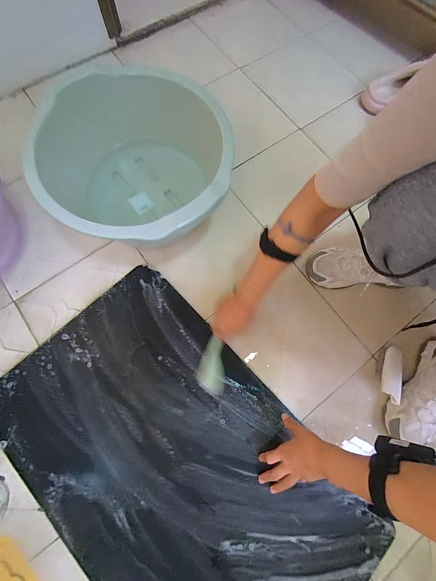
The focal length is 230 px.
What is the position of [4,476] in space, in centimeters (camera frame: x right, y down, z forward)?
(-42.0, 36.5, 45.0)

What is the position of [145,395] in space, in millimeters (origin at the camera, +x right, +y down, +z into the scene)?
(-154, 222, 485)

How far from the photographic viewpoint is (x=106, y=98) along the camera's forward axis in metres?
0.49

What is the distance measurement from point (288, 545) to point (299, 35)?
4.379ft

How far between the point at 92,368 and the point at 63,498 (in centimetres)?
23.8

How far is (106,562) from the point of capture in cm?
41.3

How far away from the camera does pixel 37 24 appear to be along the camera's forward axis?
2.133 ft

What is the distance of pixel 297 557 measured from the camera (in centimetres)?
42.6

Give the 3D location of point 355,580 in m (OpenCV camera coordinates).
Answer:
(0.252, 0.529, 0.418)

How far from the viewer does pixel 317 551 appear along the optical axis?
16.87 inches

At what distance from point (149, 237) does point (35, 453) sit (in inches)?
19.03

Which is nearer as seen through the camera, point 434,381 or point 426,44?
point 434,381

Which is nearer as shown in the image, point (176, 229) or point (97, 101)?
point (176, 229)

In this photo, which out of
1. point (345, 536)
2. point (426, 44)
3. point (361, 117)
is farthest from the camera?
point (426, 44)

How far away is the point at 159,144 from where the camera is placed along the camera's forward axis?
1.921ft

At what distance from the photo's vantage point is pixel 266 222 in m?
0.59

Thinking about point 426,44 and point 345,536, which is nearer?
point 345,536

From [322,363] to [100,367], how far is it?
0.49 m

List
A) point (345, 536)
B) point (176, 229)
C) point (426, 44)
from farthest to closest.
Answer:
point (426, 44) > point (345, 536) > point (176, 229)

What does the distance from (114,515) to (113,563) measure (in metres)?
0.07

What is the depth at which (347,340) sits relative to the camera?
1.767 ft

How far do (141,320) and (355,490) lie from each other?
1.540ft

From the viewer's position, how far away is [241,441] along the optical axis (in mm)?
470
